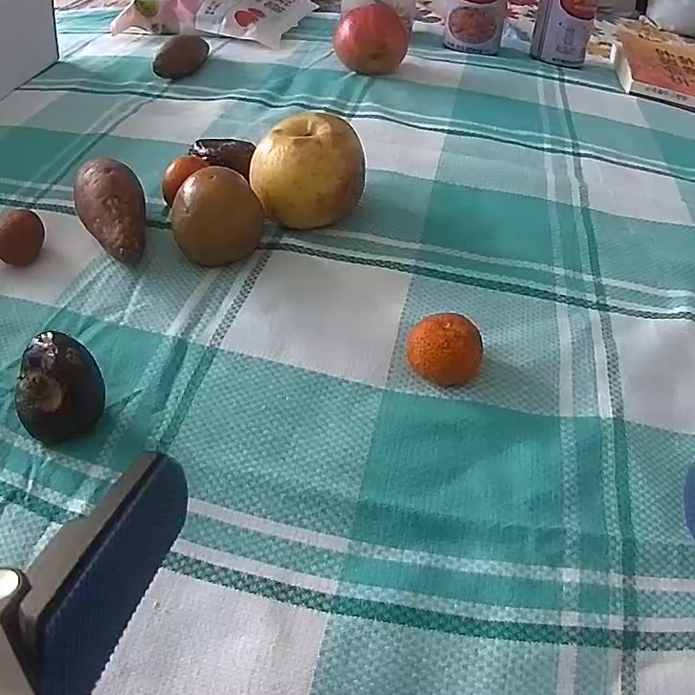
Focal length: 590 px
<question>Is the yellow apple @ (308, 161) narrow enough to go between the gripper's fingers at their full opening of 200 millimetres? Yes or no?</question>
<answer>yes</answer>
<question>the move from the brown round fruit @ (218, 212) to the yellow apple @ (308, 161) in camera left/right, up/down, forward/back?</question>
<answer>right by 39 millimetres / up by 29 millimetres / forward by 25 millimetres</answer>
